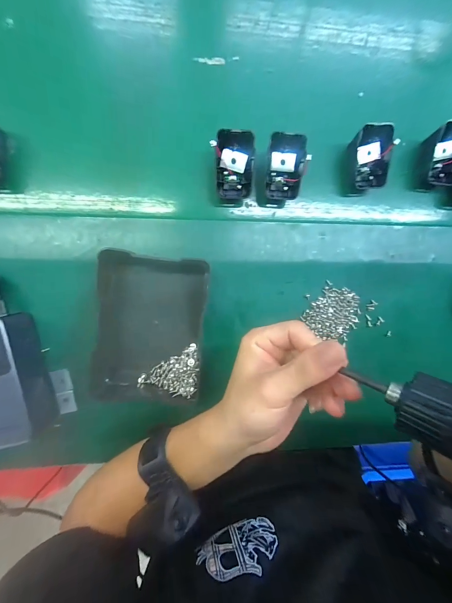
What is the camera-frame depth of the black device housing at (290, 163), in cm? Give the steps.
Edges: (290, 133), (283, 203)
True size across the view ≈ 8.4 cm
Size in the image = √((290 − 283)² + (203 − 133)²) = 70 px
Focal length ≈ 260 px
Depth = focal length × true size ÷ size in the image = 260 × 8.4 ÷ 70 = 31.2 cm
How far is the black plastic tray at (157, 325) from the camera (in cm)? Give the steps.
Edges: (121, 249), (121, 401)
True size across the view ≈ 17.6 cm
Size in the image = 401 − 249 = 152 px
Depth = focal length × true size ÷ size in the image = 260 × 17.6 ÷ 152 = 30.1 cm
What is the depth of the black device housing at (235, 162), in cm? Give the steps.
Edges: (235, 130), (235, 203)
True size across the view ≈ 8.6 cm
Size in the image = 203 − 130 = 73 px
Depth = focal length × true size ÷ size in the image = 260 × 8.6 ÷ 73 = 30.6 cm
